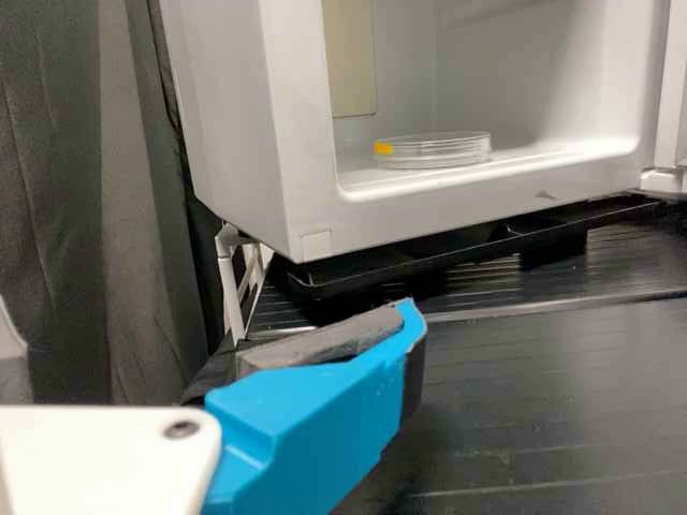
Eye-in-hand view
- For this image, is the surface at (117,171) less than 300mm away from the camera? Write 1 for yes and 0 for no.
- 0
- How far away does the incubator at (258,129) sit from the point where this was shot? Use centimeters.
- 28.4cm
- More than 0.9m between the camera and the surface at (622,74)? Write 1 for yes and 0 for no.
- 0
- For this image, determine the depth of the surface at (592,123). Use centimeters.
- 42.6cm
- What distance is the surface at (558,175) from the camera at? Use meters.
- 0.360m
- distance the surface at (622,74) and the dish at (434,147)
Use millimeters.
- 168mm
